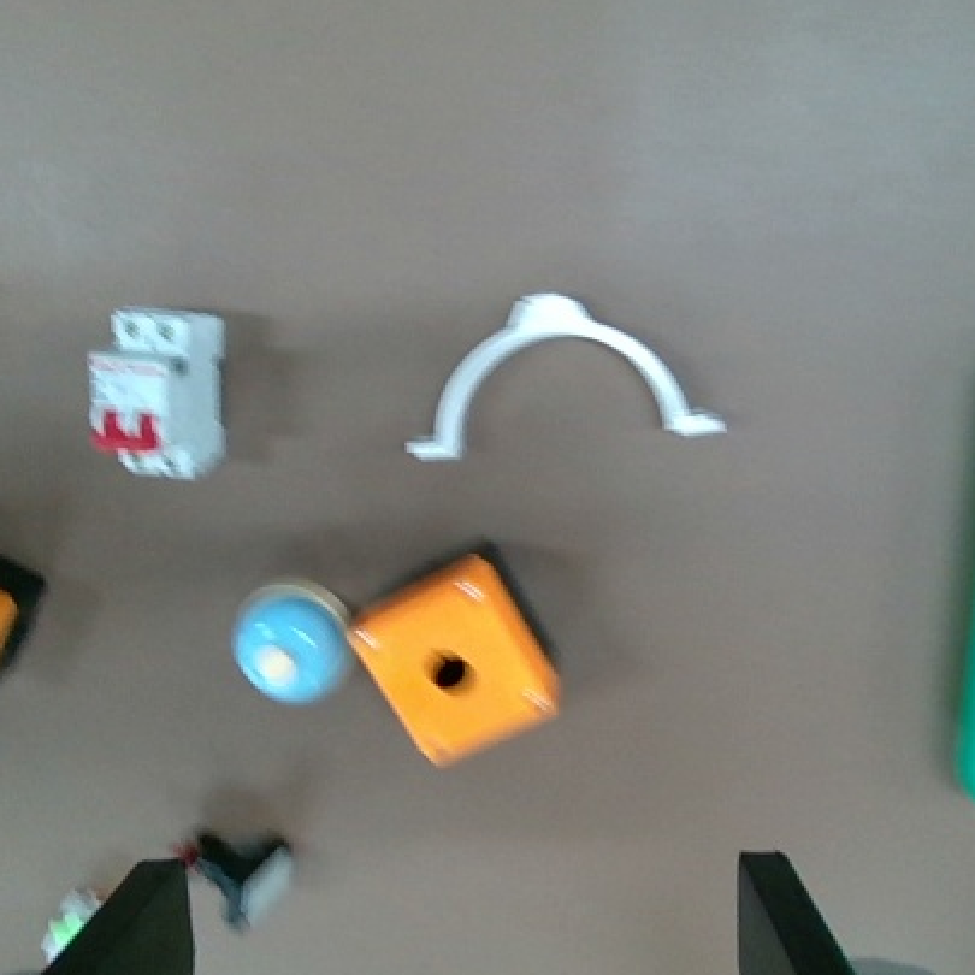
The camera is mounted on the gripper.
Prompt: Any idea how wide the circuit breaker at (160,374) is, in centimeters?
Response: It measures about 6.5 centimeters.

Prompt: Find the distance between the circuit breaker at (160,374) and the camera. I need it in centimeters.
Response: Maybe 42.6 centimeters.

